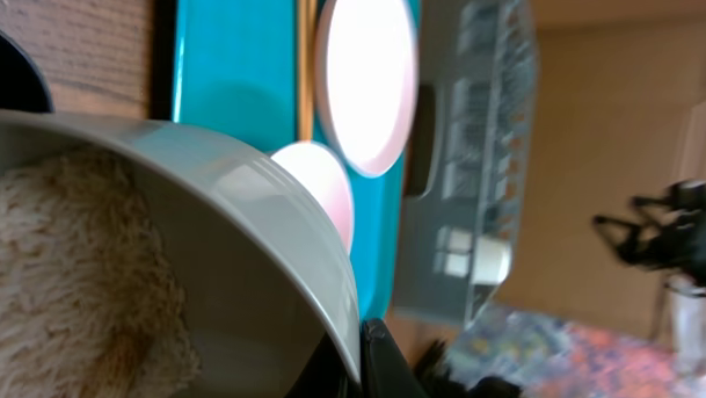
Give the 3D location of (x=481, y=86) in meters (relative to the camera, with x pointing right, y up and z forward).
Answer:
(0.161, 0.140, 0.468)

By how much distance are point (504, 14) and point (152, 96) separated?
0.429 metres

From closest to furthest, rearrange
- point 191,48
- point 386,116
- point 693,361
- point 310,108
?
1. point 191,48
2. point 310,108
3. point 386,116
4. point 693,361

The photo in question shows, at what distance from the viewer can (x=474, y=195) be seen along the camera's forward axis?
1.551 ft

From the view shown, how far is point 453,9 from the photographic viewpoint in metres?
0.478

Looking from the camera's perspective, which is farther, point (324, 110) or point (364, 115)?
point (364, 115)

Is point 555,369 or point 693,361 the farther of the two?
point 555,369

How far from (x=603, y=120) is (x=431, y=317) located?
2.508ft

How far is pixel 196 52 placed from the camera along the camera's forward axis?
20.0 centimetres

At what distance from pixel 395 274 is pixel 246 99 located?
1.145ft

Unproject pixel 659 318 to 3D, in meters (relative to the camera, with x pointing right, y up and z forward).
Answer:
(0.760, -0.297, 0.912)

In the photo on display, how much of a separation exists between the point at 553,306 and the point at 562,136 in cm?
46.1

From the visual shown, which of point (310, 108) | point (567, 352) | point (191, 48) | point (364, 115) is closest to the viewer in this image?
point (191, 48)

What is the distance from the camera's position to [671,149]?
869 millimetres

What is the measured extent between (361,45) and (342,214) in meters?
0.158

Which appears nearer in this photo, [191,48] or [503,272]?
[191,48]

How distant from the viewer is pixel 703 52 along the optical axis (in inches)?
32.87

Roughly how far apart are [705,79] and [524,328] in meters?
0.810

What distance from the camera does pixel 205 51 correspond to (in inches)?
8.08

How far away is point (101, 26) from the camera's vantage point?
16.2 centimetres

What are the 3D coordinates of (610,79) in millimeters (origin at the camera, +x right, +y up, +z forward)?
(637, 296, 915)

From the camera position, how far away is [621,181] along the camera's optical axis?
917mm

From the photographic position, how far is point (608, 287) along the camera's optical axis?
949 mm
